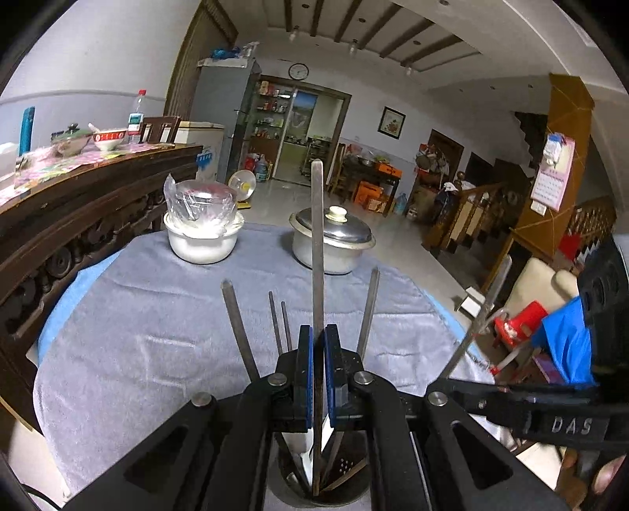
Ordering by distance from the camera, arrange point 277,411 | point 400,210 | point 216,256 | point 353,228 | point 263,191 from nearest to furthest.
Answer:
point 277,411
point 216,256
point 353,228
point 263,191
point 400,210

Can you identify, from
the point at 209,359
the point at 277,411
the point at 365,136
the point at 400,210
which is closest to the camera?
the point at 277,411

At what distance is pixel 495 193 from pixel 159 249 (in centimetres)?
394.4

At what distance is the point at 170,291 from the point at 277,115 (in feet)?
14.997

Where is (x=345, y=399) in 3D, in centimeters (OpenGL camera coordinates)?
(1.0, -4.3, -7.2)

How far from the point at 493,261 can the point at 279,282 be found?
299.2 centimetres

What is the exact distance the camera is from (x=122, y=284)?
1.114 ft

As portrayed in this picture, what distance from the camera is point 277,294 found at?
46.1 centimetres

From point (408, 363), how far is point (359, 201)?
4.222m

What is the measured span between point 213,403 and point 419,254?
3.149m

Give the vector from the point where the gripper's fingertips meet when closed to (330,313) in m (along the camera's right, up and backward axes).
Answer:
(0.031, -0.046, -0.322)

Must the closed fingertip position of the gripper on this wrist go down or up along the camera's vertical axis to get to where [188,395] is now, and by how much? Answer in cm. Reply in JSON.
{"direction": "down", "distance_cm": 11.6}

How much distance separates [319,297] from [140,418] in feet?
0.858

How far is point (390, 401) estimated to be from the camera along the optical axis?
0.065 m

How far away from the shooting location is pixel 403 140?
164.37 inches

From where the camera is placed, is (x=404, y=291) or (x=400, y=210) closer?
(x=404, y=291)

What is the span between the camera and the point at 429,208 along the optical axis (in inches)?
167.33

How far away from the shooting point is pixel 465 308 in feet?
5.861

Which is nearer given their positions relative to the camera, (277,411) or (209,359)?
(277,411)

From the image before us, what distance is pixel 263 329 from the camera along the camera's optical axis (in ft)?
1.220

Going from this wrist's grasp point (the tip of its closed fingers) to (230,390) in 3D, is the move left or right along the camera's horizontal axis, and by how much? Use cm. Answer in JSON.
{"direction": "left", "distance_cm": 10.6}

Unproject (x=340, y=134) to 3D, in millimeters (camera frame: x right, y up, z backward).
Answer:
(502, 2618, -4073)

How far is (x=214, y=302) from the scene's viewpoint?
38.9cm

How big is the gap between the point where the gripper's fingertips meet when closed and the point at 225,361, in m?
0.227

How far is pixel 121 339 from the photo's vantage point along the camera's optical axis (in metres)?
0.257

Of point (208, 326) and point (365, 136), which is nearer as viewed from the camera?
point (208, 326)

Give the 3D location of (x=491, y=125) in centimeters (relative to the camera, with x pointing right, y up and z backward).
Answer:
(418.0, 344.0, -375.4)
